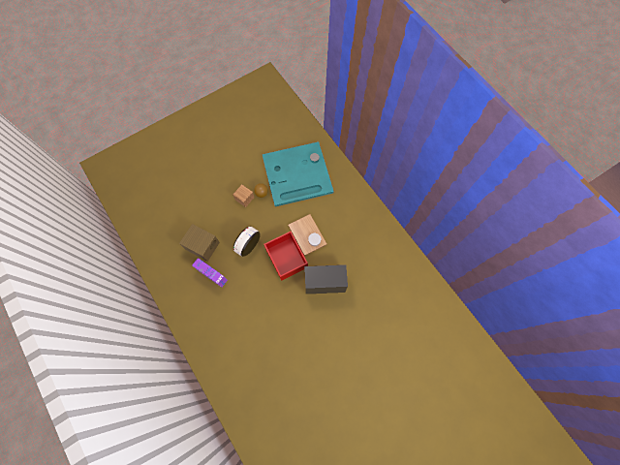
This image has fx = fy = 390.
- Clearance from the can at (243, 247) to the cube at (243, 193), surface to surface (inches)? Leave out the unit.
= 3
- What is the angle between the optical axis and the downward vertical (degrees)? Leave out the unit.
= 19
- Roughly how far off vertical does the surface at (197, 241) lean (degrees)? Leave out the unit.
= 90
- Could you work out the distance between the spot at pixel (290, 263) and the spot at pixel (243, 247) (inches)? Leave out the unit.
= 6
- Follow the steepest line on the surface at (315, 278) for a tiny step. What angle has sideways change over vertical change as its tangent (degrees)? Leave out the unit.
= 90
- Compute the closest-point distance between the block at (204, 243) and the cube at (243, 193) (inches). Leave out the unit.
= 5
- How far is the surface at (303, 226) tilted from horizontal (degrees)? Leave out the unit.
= 0
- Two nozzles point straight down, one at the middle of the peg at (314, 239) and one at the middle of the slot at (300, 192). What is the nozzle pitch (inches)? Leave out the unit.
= 6
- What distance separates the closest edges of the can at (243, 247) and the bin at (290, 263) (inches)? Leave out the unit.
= 1
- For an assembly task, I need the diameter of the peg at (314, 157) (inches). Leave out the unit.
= 1
